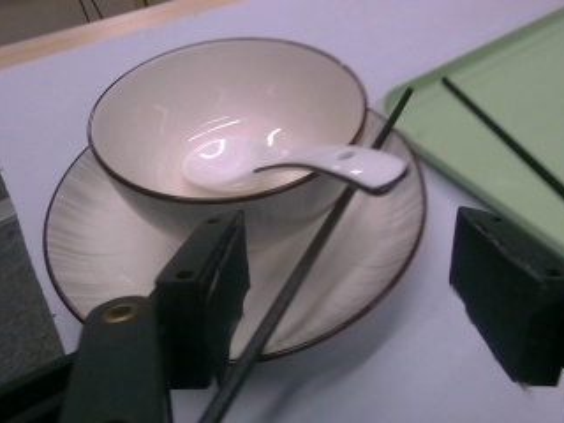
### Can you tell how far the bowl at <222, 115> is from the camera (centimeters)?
around 20.8 centimeters

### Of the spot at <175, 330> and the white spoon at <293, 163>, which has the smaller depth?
the spot at <175, 330>

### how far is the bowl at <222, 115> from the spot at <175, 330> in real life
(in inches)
around 6.1 inches

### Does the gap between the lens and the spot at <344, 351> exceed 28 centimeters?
no

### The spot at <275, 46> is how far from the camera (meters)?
around 0.198 meters

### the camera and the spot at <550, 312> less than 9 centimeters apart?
yes

